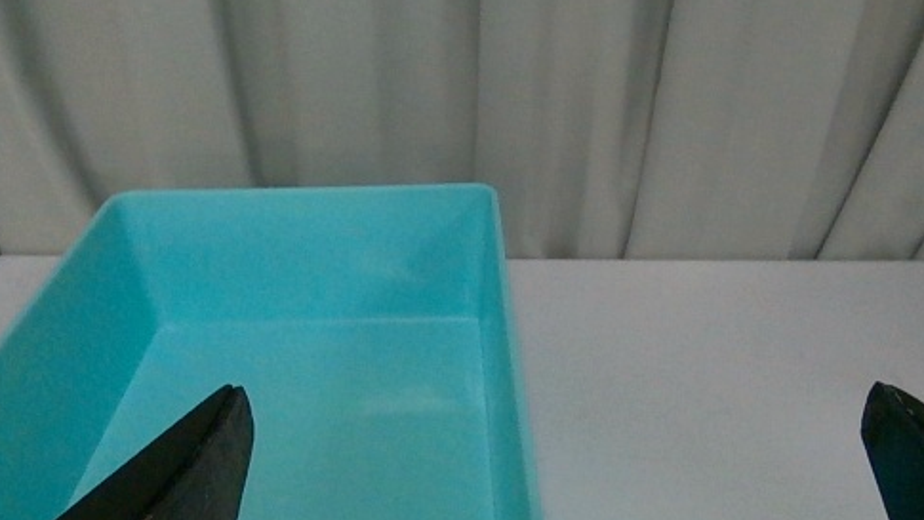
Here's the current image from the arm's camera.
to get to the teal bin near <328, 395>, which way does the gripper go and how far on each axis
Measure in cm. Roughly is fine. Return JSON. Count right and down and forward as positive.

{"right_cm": -10, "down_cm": 24, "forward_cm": 27}

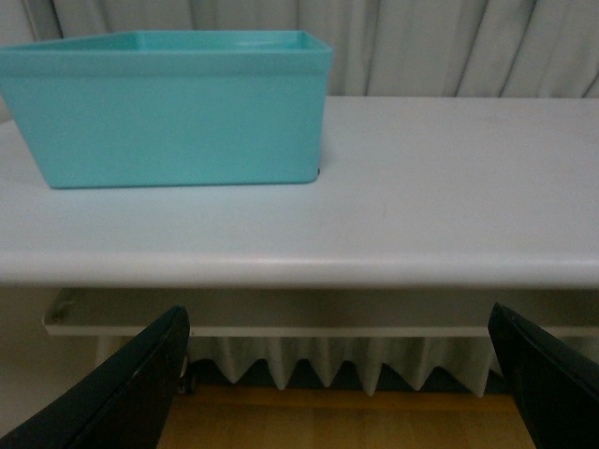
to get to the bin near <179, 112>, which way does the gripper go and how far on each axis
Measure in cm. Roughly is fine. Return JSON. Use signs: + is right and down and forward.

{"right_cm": -11, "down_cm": 0, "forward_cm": 23}

